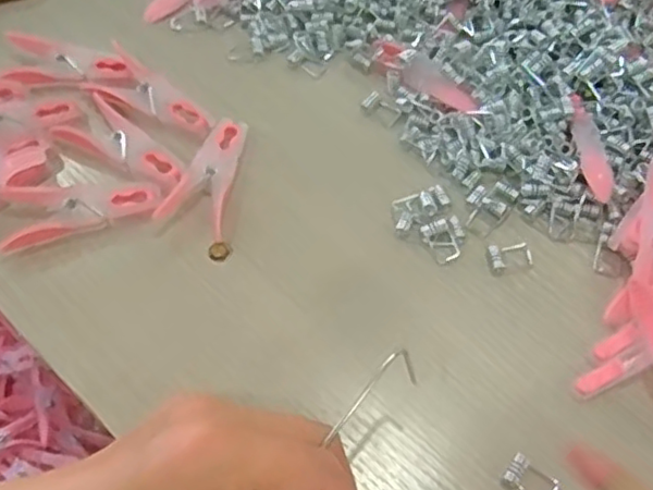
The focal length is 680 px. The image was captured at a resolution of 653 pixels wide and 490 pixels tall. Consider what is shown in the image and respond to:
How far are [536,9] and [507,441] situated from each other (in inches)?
10.77

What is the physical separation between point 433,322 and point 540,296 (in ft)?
0.191

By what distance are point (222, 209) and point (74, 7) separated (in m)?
0.200

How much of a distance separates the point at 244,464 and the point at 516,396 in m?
0.143

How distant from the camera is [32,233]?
1.140 feet

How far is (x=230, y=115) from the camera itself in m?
0.401

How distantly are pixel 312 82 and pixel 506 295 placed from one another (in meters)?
0.180

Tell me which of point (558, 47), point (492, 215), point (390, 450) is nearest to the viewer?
point (390, 450)

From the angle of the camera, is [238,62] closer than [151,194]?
No

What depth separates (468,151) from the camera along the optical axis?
1.255 ft

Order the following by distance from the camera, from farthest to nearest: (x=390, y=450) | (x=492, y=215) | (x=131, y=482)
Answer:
(x=492, y=215)
(x=390, y=450)
(x=131, y=482)

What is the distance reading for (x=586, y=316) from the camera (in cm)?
33.7

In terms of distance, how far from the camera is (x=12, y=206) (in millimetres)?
368

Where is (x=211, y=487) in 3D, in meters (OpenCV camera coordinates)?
(-0.038, 0.081, 0.231)

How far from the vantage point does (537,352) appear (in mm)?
326

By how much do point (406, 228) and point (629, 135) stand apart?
0.466 ft

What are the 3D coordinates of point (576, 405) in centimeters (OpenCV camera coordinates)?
(11.5, 7.4, 31.0)

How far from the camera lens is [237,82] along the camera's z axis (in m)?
0.421

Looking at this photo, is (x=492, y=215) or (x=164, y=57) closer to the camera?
(x=492, y=215)

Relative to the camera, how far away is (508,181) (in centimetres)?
37.5

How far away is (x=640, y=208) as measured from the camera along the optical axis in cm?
34.0

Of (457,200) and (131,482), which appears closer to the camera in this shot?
(131,482)

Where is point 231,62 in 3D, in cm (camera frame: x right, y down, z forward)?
(-5.8, -11.3, 42.8)
